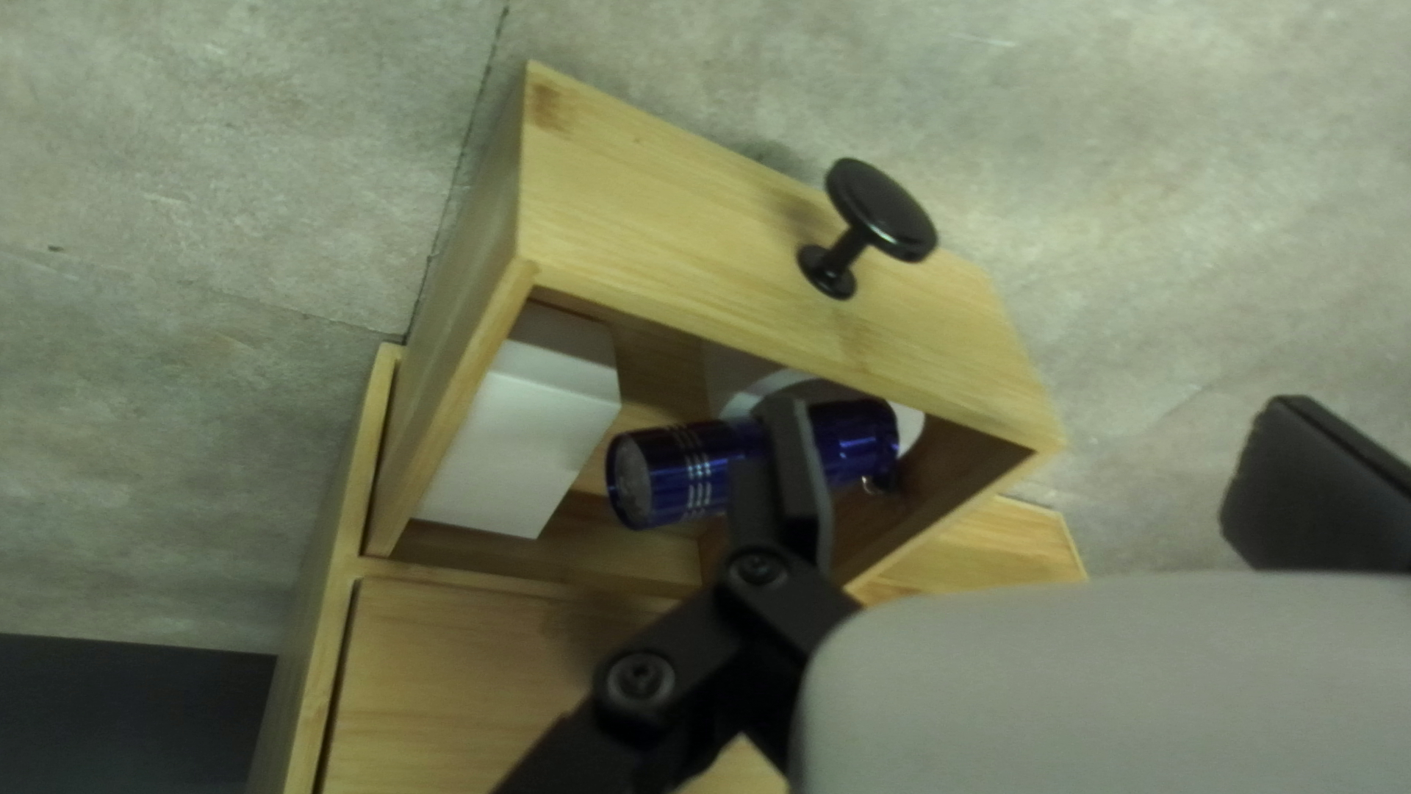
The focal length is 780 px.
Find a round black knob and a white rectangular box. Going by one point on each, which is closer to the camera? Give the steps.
Round black knob: at (878, 212), depth ≈ 17.2 cm
White rectangular box: at (521, 426), depth ≈ 20.8 cm
Comparison: 17.2 < 20.8
Closer to the camera: round black knob
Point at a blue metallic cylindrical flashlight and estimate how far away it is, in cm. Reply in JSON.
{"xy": [669, 473], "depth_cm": 19.7}
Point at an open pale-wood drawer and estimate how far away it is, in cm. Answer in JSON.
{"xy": [661, 207], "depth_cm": 17.3}
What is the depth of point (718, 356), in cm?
23.2
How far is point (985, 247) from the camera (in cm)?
25.4
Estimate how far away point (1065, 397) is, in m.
0.324
